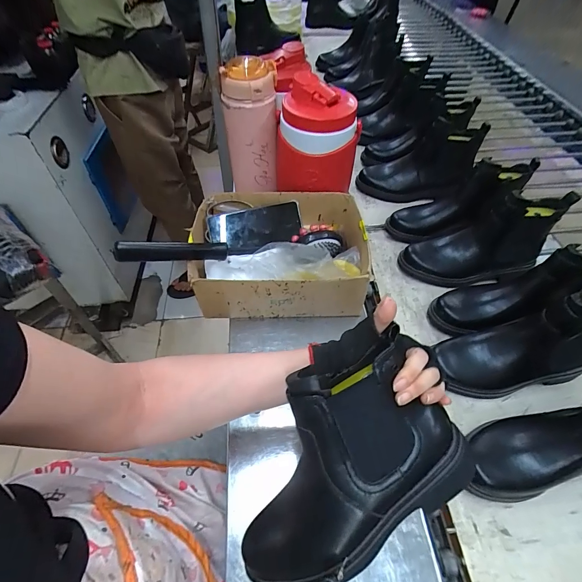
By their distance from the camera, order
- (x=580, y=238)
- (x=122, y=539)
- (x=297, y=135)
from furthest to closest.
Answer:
(x=580, y=238) → (x=297, y=135) → (x=122, y=539)

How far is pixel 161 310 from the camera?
144.3cm

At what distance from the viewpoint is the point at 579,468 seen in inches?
15.24

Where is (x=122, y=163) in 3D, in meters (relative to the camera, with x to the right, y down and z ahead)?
(-0.551, -0.417, 1.105)

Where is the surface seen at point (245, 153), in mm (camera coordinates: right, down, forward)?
(-83, -253, 622)

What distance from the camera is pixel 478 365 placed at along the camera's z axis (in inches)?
19.91

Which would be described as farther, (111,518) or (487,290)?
(487,290)

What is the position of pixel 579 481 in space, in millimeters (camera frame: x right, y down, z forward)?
(374, 246, 436)

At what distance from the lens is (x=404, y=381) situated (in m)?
0.300

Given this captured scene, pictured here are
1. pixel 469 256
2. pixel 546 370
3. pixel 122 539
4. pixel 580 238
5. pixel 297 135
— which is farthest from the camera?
pixel 580 238

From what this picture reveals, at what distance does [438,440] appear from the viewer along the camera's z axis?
31.8cm

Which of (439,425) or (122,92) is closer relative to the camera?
(439,425)

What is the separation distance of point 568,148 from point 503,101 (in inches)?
11.85

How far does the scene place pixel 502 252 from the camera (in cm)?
60.6

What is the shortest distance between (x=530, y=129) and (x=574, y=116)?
169 millimetres

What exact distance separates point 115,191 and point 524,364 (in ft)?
4.226

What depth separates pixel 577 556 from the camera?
40.0 cm

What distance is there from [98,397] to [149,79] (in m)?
0.953

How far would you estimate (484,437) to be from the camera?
0.449 meters

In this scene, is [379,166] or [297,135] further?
[379,166]

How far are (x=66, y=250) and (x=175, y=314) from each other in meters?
0.476

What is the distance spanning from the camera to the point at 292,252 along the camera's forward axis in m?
0.502

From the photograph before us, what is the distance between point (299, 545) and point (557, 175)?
1.032m
